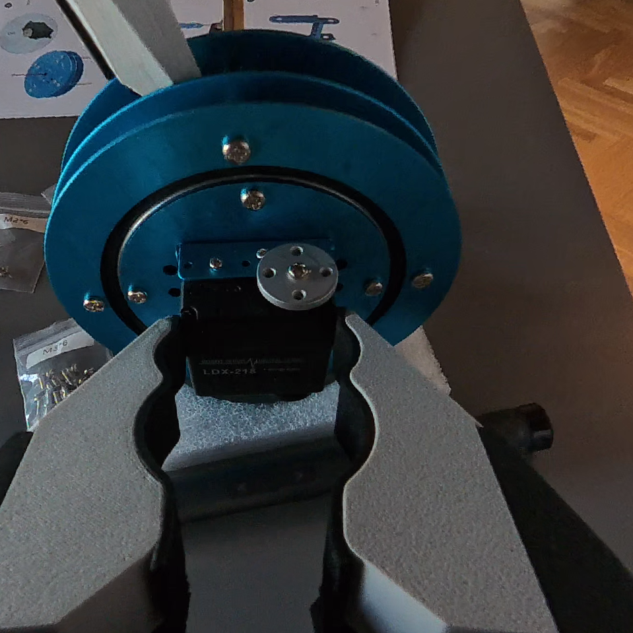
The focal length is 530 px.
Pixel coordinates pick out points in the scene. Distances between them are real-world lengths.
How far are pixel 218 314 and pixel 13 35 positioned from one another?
0.358m

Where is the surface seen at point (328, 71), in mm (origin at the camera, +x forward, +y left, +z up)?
(138, -2, 59)

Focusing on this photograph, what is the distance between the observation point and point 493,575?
68 millimetres

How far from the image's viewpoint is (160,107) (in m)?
0.120

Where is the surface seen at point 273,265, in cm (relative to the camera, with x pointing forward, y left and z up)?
(13.4, 1.2, 1.2)

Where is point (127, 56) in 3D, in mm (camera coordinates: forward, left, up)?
(115, 41, 55)

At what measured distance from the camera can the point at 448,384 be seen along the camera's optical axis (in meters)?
0.212

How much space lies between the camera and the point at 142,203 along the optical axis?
13.4cm

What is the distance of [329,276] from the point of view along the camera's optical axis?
135 mm

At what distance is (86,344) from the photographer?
0.703 ft

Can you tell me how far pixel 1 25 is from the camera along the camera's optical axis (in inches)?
14.68

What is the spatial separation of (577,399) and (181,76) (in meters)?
0.177

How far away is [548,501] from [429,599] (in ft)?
0.089

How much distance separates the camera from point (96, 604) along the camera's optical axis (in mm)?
60

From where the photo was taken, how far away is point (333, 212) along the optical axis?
13.9 centimetres
